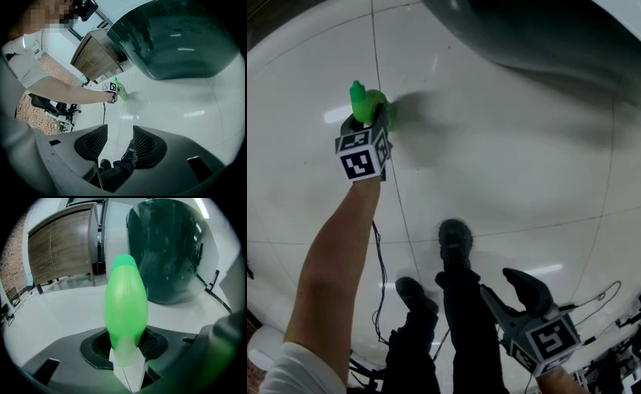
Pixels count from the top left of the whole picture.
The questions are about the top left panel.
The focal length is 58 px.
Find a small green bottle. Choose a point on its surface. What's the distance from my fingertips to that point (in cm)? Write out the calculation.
Where the fingertips would meet: pixel (117, 124), depth ≈ 10.7 cm
Small green bottle: pixel (123, 93), depth ≈ 50.6 cm
Ahead = object depth - fingertip depth = 50.6 - 10.7 = 39.9 cm
Right of the fingertips ≈ 2.6 cm
Down from the fingertips ≈ -8.6 cm
Straight-line distance = √(ahead² + right² + down²) = √(39.9² + 2.6² + (-8.6)²) = 40.9 cm
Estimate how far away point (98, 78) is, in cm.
145.6
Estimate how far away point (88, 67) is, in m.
0.89
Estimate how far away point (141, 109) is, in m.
0.44
